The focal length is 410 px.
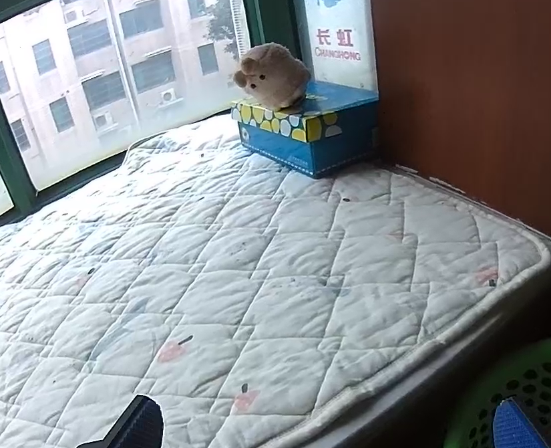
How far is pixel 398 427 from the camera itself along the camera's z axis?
10.44 inches

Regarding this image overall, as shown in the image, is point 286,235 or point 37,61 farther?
point 37,61

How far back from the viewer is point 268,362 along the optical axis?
0.999 feet

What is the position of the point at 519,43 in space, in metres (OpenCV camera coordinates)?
(0.217, -0.179, 0.308)

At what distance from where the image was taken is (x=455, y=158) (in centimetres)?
44.9

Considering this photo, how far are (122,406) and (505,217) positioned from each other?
1.400ft

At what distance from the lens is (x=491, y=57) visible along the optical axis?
0.344 meters

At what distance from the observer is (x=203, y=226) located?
0.517m

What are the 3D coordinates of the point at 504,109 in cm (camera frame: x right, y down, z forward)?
(22.4, -12.3, 35.8)

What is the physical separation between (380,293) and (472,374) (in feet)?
0.359

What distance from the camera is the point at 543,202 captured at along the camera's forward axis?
0.353 m

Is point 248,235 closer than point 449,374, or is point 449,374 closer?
point 449,374

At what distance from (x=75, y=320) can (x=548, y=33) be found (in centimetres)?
54.9

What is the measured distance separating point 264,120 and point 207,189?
131mm

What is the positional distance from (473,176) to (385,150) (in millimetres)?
153

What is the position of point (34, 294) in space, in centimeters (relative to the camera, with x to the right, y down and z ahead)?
(-32.6, 8.0, 47.8)

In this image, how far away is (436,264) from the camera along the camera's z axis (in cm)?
35.7

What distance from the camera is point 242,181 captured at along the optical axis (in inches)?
23.58

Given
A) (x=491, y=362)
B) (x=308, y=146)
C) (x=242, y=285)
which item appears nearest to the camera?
(x=491, y=362)

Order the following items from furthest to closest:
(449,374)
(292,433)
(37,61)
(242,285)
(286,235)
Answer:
(37,61) > (286,235) > (242,285) > (449,374) > (292,433)

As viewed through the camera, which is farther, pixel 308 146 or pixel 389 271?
pixel 308 146

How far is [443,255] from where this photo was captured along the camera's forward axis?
0.365m

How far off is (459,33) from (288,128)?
25.4 centimetres
